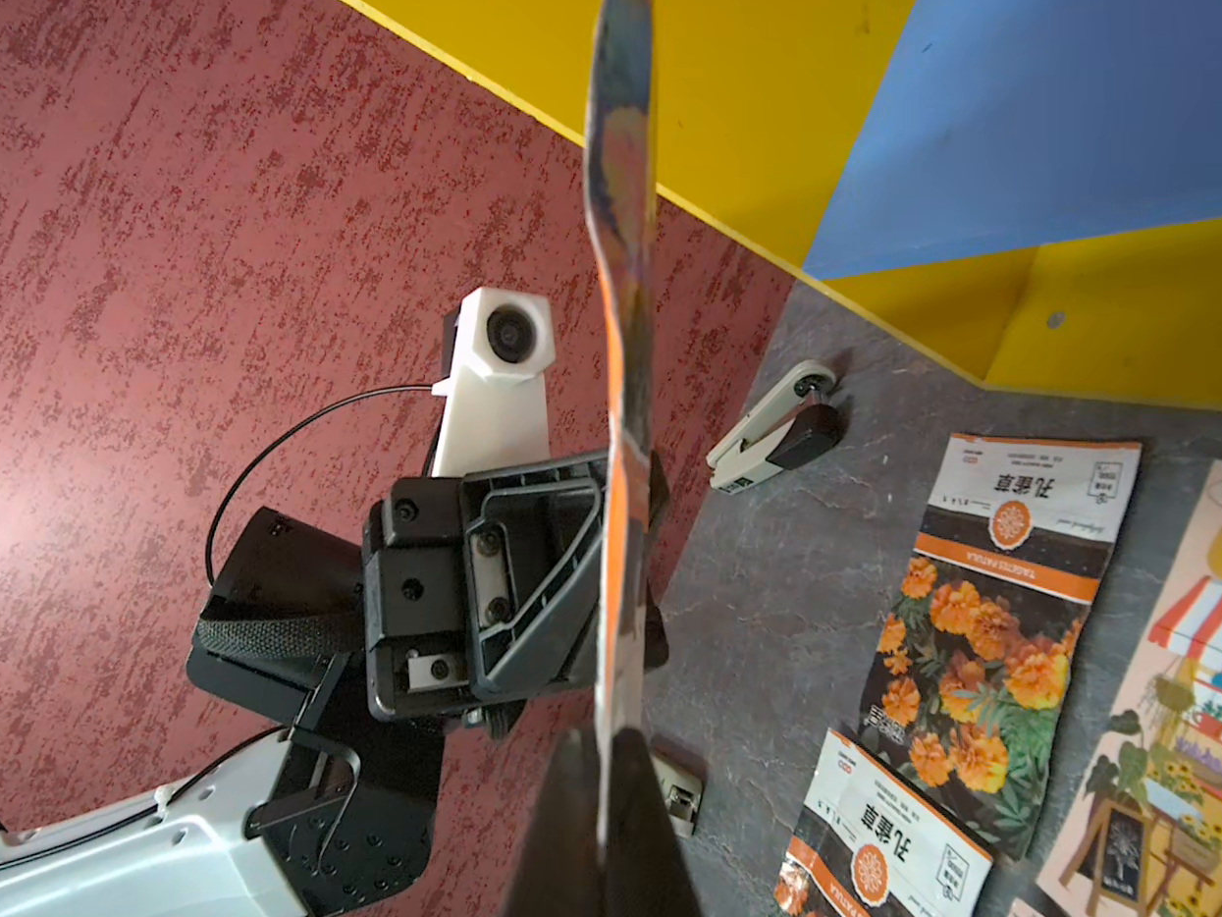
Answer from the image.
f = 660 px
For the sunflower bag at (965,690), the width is 9.7 cm.
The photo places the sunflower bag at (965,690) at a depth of 32.1 cm.
